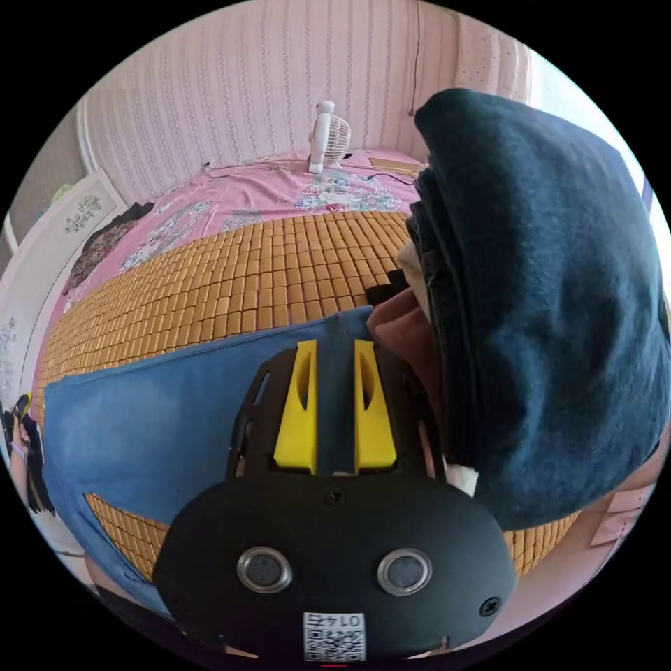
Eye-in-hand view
**What's the camera's distance to point [325, 340] (millimeters)?**
around 237 mm

**Does point [251, 335] sit beyond the 100 mm mark from the camera?**
yes

**distance from camera to point [298, 330] (millimeters)?**
around 248 mm

**Estimate the distance from the camera to point [237, 229]. (Unit: millimeters)**
around 387 mm

**Checking: how far is point [281, 188] from my camera right now (millimeters)?**
around 512 mm

**So how far away from us is point [220, 379] in this picture (millimeters)?**
around 217 mm

**i need the depth for point [330, 245]
(Unit: millimeters)**
around 343 mm

